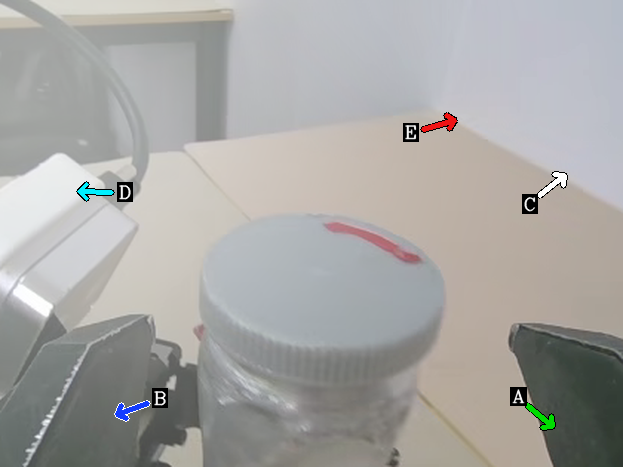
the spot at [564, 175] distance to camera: 73 centimeters.
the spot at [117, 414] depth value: 8 centimeters.
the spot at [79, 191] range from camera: 13 centimeters.
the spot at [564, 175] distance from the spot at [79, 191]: 70 centimeters.
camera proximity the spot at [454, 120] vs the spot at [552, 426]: The spot at [552, 426].
